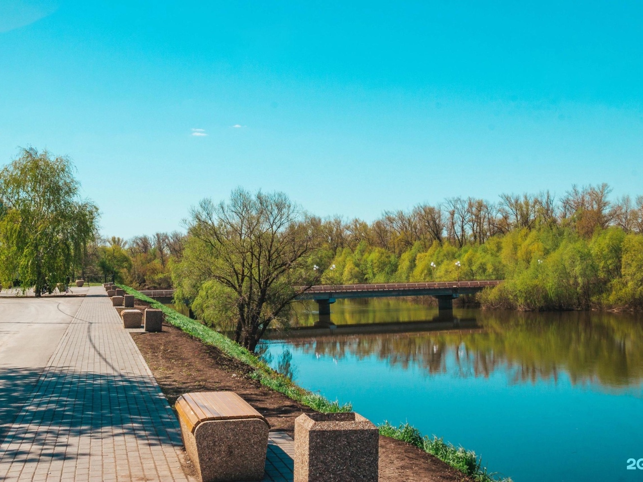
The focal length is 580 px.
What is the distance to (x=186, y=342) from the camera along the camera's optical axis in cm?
1716

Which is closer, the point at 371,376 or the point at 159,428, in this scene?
the point at 159,428

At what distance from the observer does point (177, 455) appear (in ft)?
21.3

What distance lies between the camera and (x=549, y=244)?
61352mm

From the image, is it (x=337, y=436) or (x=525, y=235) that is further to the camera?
(x=525, y=235)

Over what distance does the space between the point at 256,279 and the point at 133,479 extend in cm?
2343

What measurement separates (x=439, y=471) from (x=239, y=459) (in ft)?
9.57

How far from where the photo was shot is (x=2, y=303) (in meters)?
32.0

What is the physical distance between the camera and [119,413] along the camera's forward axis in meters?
8.35

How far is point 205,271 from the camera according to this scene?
28665 millimetres

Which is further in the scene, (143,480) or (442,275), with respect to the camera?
(442,275)

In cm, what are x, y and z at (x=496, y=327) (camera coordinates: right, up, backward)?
(1293, -641, -4321)

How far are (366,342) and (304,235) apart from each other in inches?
495

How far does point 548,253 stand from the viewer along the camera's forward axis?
60.4 meters

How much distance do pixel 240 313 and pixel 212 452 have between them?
78.5 ft

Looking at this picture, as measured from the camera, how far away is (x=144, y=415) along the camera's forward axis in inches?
324

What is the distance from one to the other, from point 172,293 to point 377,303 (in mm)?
25285

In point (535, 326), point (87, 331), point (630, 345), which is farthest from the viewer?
point (535, 326)

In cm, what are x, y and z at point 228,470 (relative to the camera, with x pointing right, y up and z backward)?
(-93, -229, -578)

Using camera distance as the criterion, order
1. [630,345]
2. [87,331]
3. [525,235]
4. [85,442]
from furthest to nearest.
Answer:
[525,235] > [630,345] > [87,331] > [85,442]

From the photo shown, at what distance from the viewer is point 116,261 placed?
78070 millimetres

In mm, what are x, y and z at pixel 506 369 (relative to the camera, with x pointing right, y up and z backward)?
(8270, -5762, -26154)

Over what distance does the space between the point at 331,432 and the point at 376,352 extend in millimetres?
28699
